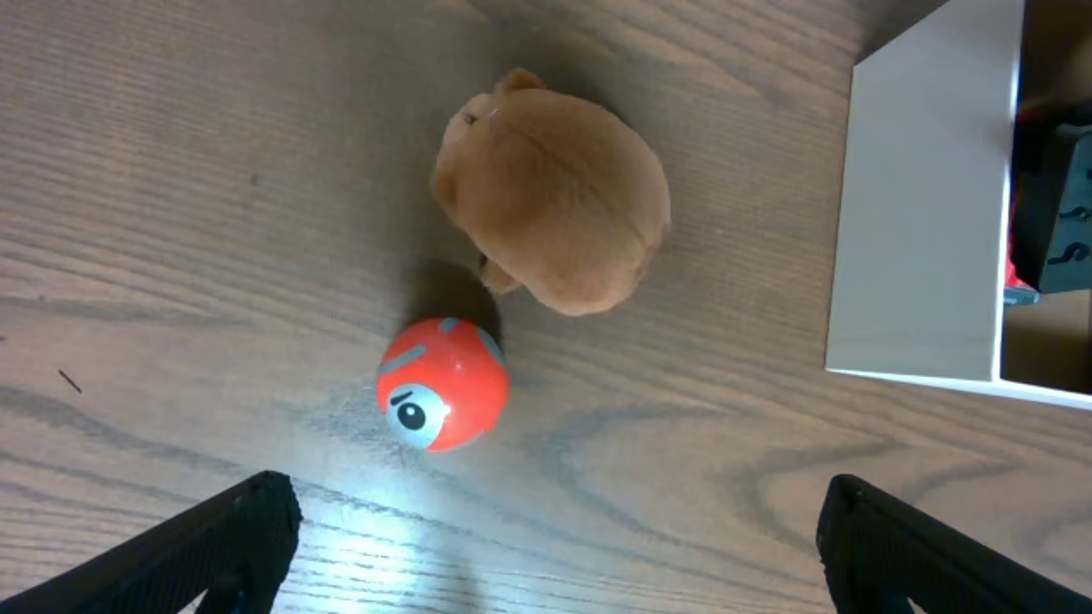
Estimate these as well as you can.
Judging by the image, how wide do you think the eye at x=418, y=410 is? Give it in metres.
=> 0.026
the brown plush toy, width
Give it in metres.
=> 0.101
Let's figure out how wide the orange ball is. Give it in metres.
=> 0.055
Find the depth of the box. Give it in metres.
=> 0.246
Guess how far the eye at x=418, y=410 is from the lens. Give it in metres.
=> 0.224
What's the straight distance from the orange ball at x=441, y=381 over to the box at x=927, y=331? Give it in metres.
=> 0.214
